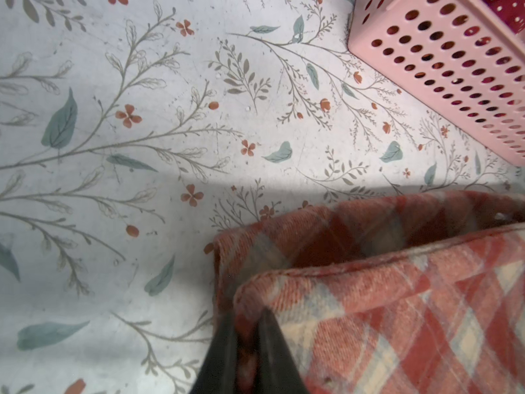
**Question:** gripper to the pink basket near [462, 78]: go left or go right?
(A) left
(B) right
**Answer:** (B) right

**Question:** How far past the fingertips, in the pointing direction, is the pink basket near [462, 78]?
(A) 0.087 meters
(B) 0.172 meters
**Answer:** (B) 0.172 meters

